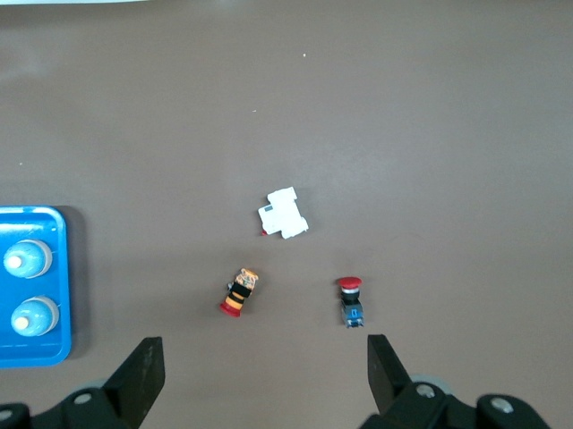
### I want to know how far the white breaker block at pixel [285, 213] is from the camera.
56.1cm

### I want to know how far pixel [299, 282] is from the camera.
60.0cm

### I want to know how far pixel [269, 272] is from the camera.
59.8cm

